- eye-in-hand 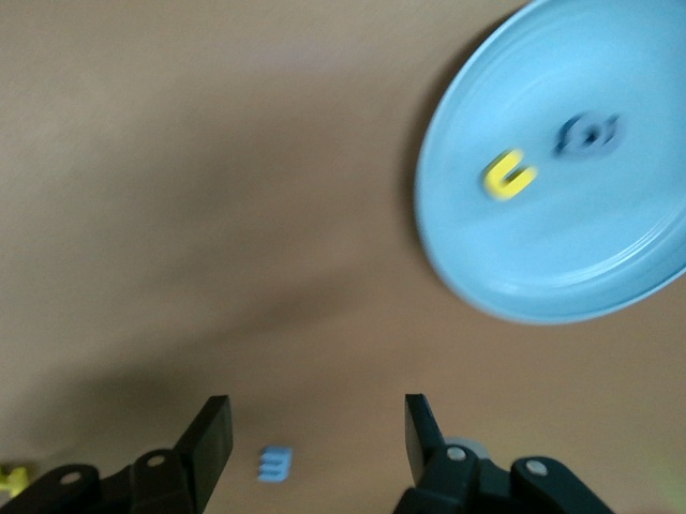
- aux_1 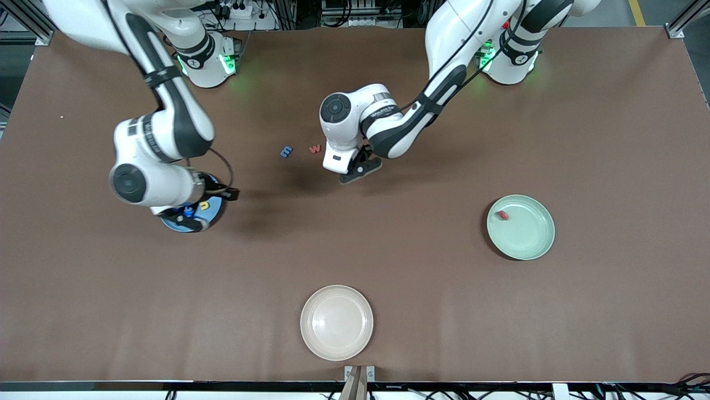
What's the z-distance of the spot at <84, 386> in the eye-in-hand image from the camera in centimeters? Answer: Approximately 32.0 cm.
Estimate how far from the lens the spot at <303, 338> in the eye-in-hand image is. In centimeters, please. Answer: Estimated at 30.6 cm.
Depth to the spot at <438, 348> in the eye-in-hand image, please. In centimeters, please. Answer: Depth: 31.4 cm.
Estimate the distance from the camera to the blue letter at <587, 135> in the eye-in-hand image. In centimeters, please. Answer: 23.8 cm.
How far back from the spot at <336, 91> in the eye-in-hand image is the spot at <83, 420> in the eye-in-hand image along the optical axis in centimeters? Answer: That's about 10.8 cm.
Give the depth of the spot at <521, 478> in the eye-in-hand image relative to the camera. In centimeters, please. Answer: 9.9 cm.
